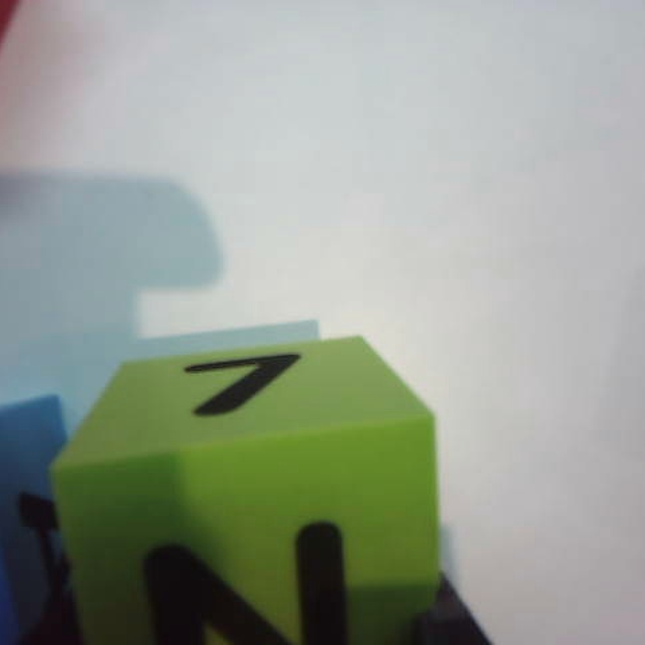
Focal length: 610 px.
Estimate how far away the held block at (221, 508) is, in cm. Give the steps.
True span: about 4.4 cm
Endpoints: (58, 523), (437, 489)
Apparent span = sqrt((437 - 58)^2 + (523 - 489)^2) = 381 px
Depth = focal length * true span / apparent span = 610 * 4.4 / 381 = 7.0 cm
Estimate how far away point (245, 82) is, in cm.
15.6
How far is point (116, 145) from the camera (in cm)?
15.1
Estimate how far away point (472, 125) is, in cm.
16.5
